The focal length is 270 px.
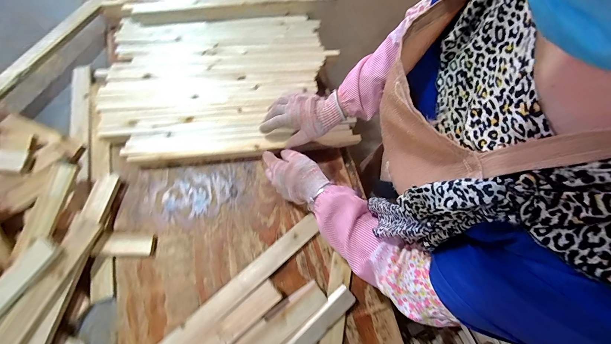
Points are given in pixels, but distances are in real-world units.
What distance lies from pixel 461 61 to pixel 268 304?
1.470ft

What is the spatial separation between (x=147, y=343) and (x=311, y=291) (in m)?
0.302

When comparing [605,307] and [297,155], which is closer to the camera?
[605,307]

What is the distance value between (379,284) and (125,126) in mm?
584

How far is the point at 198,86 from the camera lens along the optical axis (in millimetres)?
613

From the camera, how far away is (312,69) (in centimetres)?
65.3

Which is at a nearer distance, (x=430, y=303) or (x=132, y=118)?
(x=430, y=303)

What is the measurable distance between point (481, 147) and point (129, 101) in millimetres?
668

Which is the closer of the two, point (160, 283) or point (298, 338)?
point (298, 338)

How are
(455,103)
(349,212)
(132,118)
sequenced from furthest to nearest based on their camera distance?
(132,118)
(349,212)
(455,103)

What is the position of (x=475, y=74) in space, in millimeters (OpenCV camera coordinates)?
(145, -83, 228)

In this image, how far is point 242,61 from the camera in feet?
2.124

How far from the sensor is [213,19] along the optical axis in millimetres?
677

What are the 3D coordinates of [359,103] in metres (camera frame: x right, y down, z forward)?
(0.100, -0.126, 0.488)

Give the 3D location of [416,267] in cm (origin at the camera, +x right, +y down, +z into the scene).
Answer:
(12.7, 11.0, 30.6)

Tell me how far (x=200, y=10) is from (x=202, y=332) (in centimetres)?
70.4

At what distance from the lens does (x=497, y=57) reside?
0.209m

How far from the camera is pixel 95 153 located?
58.6 centimetres

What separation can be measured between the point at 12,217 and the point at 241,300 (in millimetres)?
470

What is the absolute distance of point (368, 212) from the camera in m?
0.421

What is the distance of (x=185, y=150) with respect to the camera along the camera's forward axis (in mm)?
563

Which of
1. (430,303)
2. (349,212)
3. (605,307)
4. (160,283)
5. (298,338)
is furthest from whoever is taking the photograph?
(160,283)

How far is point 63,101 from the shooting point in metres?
0.643
